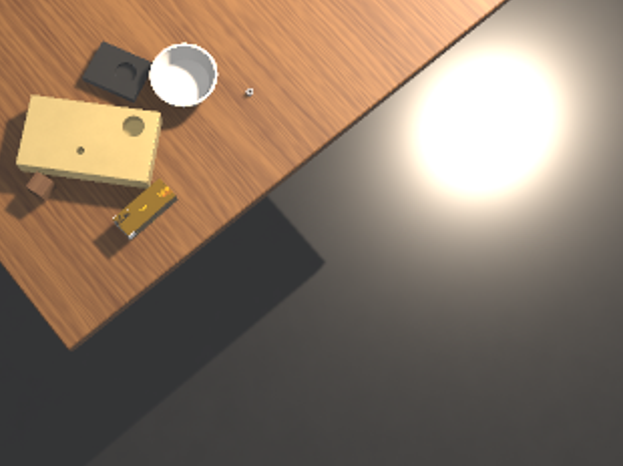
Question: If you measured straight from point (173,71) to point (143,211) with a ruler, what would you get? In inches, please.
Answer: 9.0

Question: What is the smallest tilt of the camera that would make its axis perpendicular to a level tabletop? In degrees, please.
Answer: 15

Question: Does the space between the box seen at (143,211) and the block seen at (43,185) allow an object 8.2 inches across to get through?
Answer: No

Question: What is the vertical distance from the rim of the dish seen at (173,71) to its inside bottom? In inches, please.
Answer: 1.0

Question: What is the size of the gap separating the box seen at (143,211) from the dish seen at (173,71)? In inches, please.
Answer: 4.4

